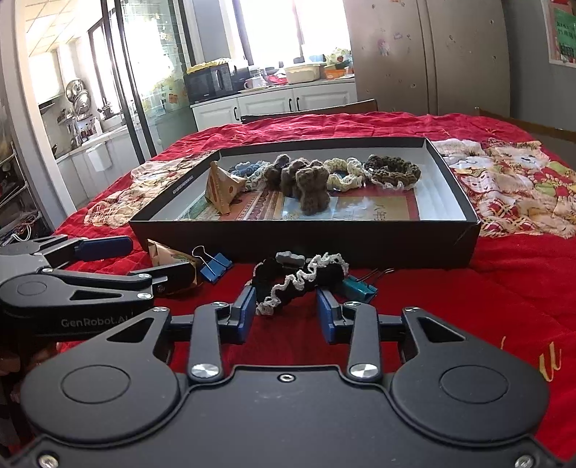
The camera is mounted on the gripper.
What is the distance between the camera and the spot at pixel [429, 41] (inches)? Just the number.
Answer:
38.4
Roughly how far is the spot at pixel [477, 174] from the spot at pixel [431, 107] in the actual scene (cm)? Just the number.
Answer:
119.0
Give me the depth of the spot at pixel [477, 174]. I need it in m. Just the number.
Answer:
0.284
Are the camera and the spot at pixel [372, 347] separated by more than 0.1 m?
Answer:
no
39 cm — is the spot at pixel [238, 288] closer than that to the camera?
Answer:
yes
